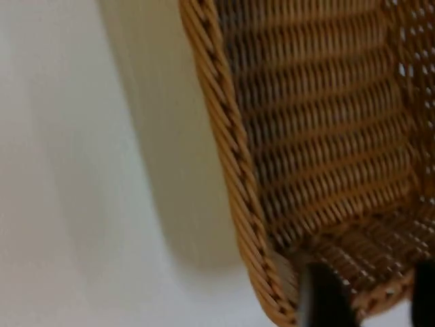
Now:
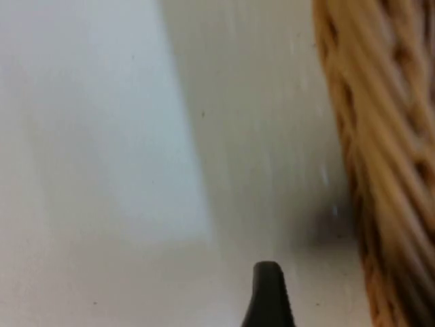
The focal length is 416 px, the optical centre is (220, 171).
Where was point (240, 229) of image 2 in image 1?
[129, 53]
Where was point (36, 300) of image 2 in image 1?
[3, 80]
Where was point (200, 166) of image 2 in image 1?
[103, 13]
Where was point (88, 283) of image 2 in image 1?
[35, 74]
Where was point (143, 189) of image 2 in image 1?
[68, 22]
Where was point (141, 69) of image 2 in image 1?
out of view
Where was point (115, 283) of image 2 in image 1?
[52, 76]
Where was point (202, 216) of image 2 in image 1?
[105, 43]
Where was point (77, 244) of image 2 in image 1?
[28, 50]
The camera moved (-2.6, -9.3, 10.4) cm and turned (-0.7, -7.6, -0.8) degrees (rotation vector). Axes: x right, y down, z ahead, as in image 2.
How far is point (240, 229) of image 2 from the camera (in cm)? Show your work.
In image 1: (129, 53)
Lens distortion: small
Corrected for the turn = (129, 53) rotated by (0.7, 7.6, 0.8) degrees = (187, 49)
Shift in y = 49 - 229 = -180 px
Pixels from centre = 49 - 171 = -122 px
Depth = (focal length * move down - pixels from centre * move ahead) / shift = (416 * (-9.3) - (-122) * 10.4) / (-180) = (-3868.8 - (-1268.8)) / (-180) = -2600 / (-180) = 14.4 cm
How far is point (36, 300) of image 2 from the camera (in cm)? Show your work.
In image 1: (3, 80)
Lens distortion: small
Corrected for the turn = (3, 80) rotated by (0.7, 7.6, 0.8) degrees = (70, 77)
Shift in y = 77 - 300 = -223 px
Pixels from centre = 77 - 171 = -94 px
Depth = (focal length * move down - pixels from centre * move ahead) / shift = (416 * (-9.3) - (-94) * 10.4) / (-223) = (-3868.8 - (-977.6)) / (-223) = -2891.2 / (-223) = 13.0 cm
